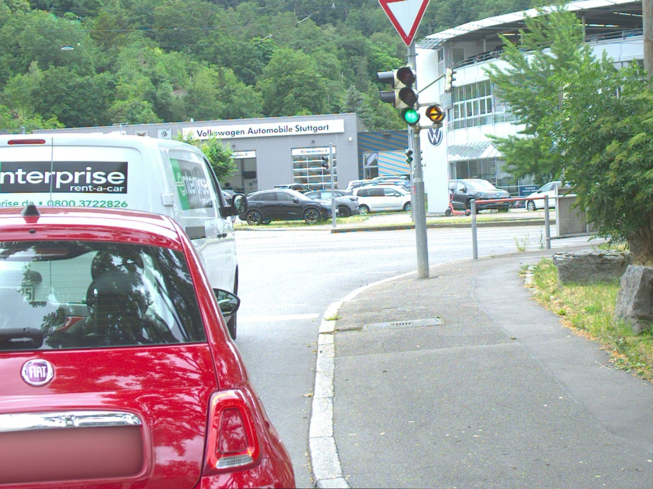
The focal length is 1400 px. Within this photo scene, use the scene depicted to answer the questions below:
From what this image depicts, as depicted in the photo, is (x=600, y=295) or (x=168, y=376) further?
(x=600, y=295)

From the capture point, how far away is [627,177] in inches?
704

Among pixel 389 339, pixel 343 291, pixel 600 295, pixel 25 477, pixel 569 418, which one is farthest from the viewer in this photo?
pixel 343 291

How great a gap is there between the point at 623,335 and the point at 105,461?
24.2 feet

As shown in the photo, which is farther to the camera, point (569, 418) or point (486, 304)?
point (486, 304)

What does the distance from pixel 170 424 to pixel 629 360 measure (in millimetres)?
6981

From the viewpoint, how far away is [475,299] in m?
15.8

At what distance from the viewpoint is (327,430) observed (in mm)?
8587

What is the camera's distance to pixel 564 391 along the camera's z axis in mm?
9515

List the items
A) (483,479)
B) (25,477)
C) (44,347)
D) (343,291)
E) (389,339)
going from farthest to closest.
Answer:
(343,291)
(389,339)
(483,479)
(44,347)
(25,477)

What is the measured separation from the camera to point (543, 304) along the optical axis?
14804 millimetres

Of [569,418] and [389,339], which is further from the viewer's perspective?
[389,339]

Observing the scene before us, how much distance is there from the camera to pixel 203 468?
4130 mm

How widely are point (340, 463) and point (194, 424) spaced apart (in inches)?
139

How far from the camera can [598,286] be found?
608 inches

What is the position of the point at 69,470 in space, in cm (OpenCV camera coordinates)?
(-74, 65, 404)

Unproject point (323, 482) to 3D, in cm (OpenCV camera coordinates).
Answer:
(-2, 123, 725)

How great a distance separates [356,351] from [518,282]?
582 centimetres

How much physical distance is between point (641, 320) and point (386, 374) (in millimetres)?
2180

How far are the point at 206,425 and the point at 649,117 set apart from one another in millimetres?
14976

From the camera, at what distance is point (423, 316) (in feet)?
46.7

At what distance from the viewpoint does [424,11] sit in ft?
64.2

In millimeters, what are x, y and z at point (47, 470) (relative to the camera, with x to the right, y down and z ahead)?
(-804, 649, 4022)
